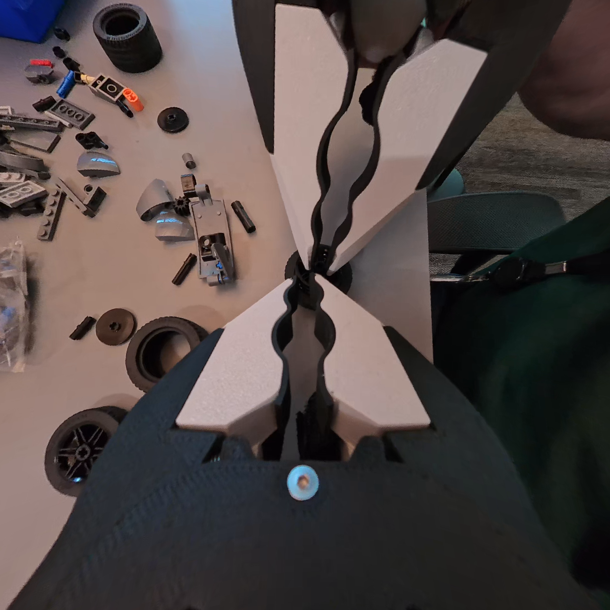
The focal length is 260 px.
Question: Kindly provide the distance between the spot at pixel (179, 418) and the spot at pixel (171, 37).
A: 0.32 m
B: 0.53 m
Answer: A

Question: Find the distance between the white table seen at (231, 99) and the camera.
A: 0.05 m
B: 0.03 m
C: 0.21 m
D: 0.11 m
Answer: C

Question: Tell me the distance from the viewpoint to the spot at pixel (179, 418).
A: 0.10 m
B: 0.06 m
C: 0.04 m
D: 0.16 m
Answer: B

